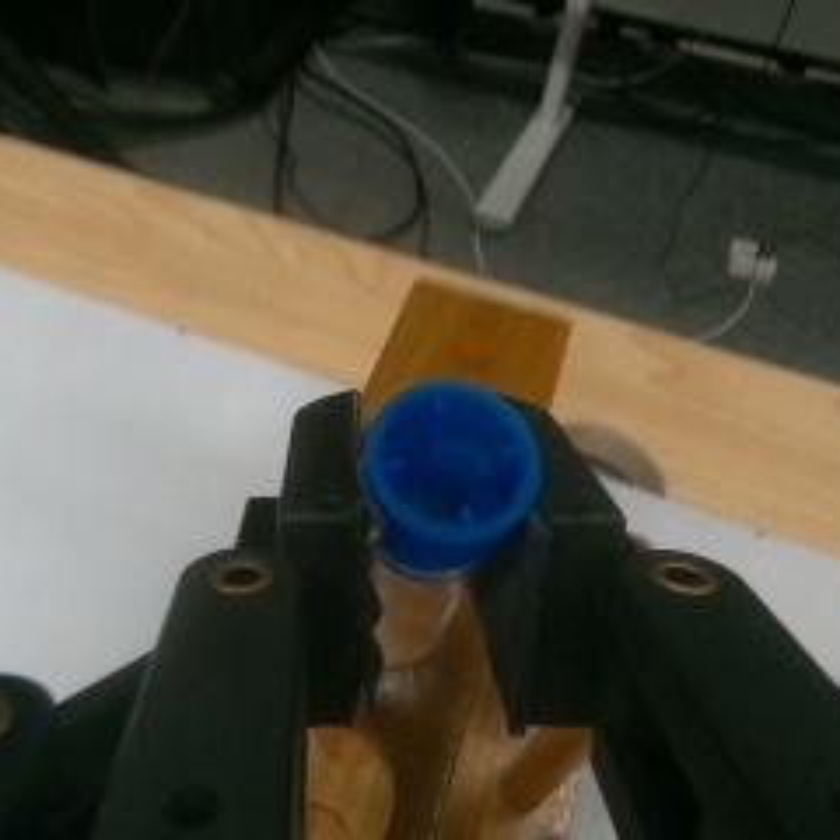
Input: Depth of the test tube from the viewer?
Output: 8.5 cm
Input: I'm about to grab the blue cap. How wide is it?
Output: 1.8 cm
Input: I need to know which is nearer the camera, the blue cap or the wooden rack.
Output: the blue cap
